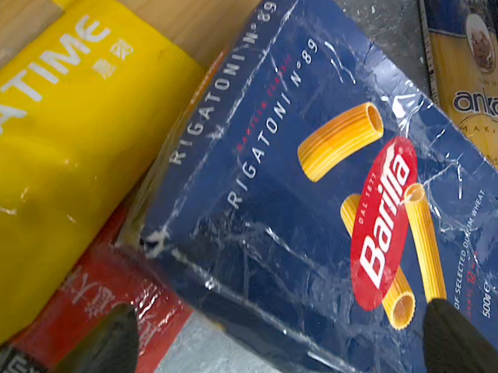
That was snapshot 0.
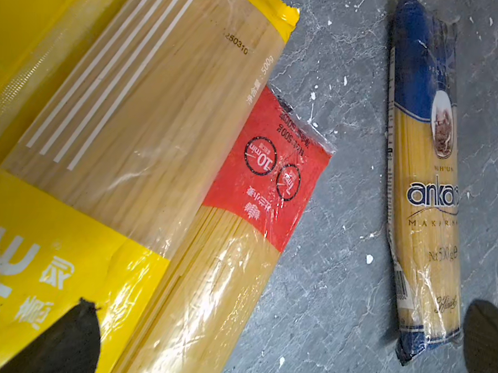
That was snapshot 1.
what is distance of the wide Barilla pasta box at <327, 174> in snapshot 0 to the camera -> 17.1cm, roughly.
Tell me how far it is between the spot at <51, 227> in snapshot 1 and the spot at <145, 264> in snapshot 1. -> Best guess: 3.9cm.
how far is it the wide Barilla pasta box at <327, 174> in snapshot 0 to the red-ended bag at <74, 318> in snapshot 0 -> They're about 12.5cm apart.
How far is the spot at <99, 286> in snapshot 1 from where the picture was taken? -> That's 16.1cm.
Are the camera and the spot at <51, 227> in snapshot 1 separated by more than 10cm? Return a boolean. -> true
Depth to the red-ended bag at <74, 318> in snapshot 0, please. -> Approximately 18.2cm.
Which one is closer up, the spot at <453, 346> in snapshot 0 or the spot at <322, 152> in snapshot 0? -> The spot at <453, 346> in snapshot 0 is nearer the lens.
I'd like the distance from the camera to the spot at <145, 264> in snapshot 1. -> Roughly 17.1cm from the viewpoint.
